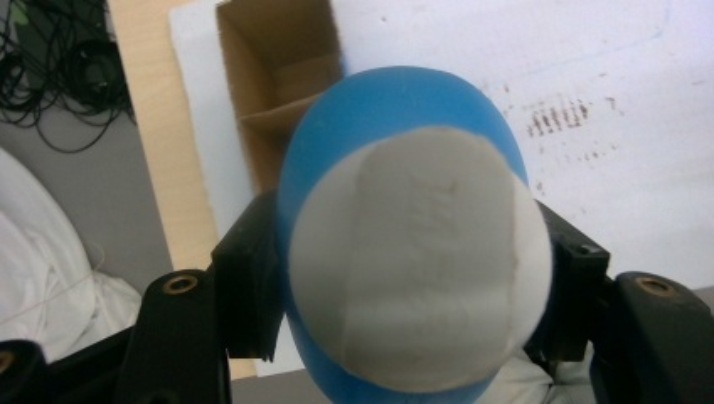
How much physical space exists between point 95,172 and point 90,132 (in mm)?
137

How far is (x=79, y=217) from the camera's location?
1229 millimetres

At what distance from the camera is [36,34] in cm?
120.2

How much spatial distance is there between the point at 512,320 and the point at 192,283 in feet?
0.203

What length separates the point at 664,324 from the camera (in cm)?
6.2

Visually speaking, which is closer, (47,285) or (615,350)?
(615,350)

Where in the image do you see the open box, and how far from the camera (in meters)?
(280, 79), 0.460 meters

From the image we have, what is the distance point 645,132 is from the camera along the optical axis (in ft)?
1.409

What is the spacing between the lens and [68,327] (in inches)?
44.83

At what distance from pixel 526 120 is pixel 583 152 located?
78 mm

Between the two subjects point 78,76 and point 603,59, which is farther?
point 78,76

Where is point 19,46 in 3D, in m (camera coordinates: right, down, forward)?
(-1.123, -0.519, 1.211)

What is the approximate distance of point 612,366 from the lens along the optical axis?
69 mm

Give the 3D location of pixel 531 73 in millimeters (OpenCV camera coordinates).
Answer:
(213, -156, 439)

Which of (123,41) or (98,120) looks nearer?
(123,41)

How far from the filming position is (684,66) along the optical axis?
424 mm

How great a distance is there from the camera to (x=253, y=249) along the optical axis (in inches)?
2.94

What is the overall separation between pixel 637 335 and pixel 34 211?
1.578m
